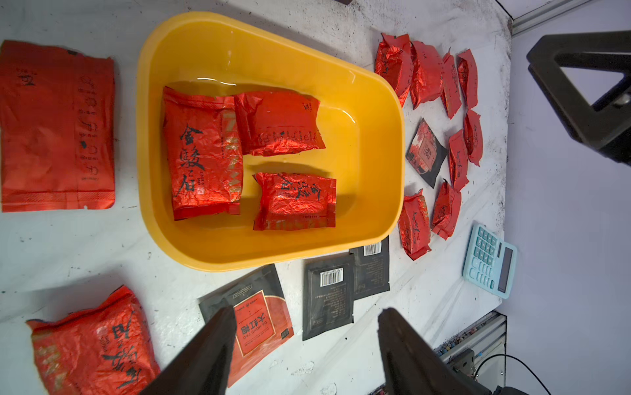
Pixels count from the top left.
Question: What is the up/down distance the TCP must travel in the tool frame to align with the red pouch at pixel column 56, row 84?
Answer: 8.3 cm up

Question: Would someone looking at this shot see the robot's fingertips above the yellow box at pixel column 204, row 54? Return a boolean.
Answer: false

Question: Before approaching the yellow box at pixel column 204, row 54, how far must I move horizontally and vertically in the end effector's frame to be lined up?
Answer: 8.2 cm to the left / 10.1 cm up

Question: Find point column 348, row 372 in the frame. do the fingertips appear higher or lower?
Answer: higher

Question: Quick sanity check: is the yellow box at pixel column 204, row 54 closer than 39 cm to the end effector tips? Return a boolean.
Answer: true

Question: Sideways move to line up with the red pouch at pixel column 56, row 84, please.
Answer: 16.5 cm to the left

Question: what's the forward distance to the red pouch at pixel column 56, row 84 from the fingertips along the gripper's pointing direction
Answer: 9.6 cm

